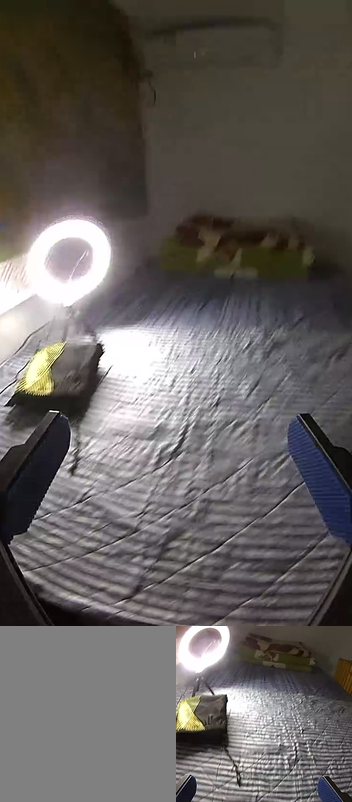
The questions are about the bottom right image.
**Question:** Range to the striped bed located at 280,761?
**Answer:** The range from the camera to the striped bed located at 280,761 is 56.0 centimetres.

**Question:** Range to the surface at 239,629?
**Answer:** The range from the camera to the surface at 239,629 is 167.3 centimetres.

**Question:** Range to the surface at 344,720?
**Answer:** The range from the camera to the surface at 344,720 is 91.8 centimetres.

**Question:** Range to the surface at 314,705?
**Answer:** The range from the camera to the surface at 314,705 is 102.6 centimetres.

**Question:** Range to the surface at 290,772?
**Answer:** The range from the camera to the surface at 290,772 is 51.9 centimetres.

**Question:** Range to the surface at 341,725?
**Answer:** The range from the camera to the surface at 341,725 is 85.3 centimetres.

